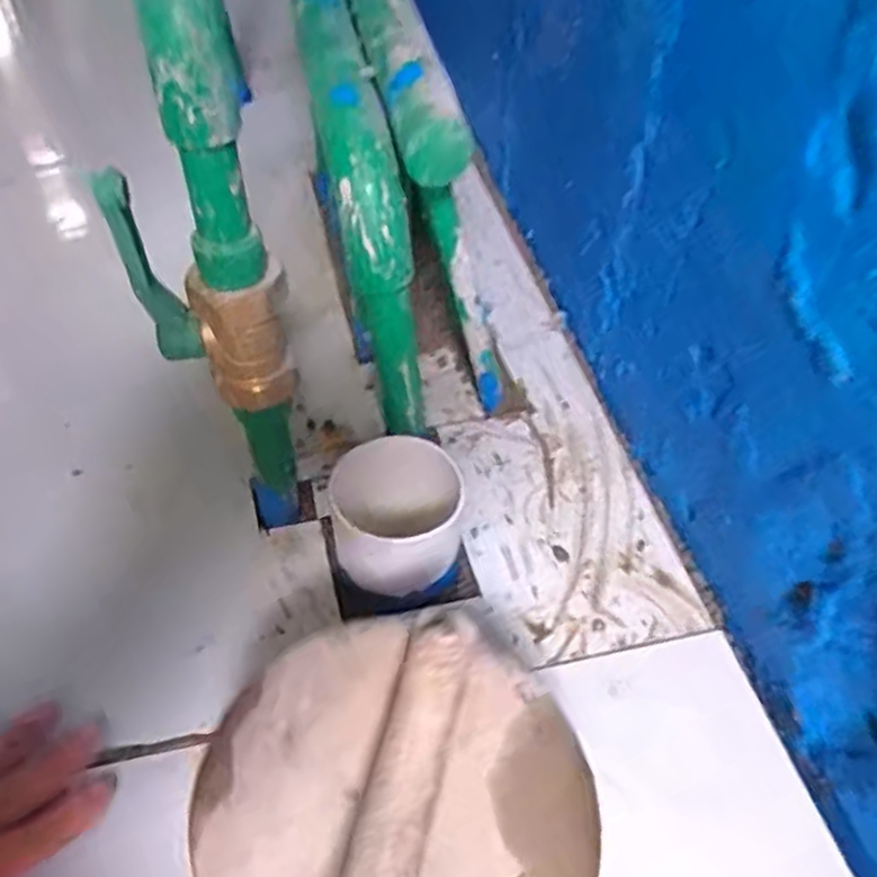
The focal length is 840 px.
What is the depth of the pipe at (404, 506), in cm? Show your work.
Opposite edges: (395, 435), (395, 598)
Actual size ~ 9.6 cm
Size in the image = 598 - 435 = 163 px
Distance from the camera = focal length * actual size / size in the image = 840 * 9.6 / 163 = 49.5 cm
